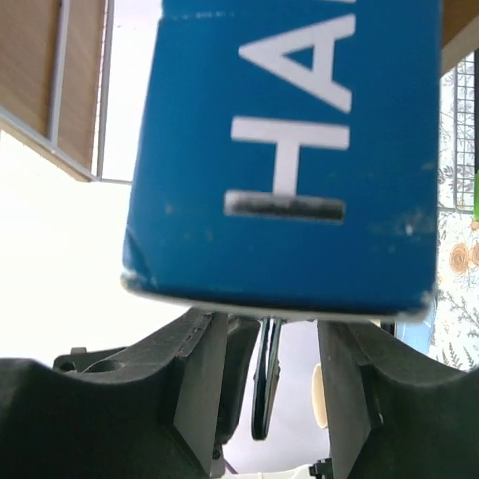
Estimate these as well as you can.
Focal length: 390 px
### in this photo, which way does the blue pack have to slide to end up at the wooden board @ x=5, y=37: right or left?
left

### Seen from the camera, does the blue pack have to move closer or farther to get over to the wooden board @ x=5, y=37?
farther

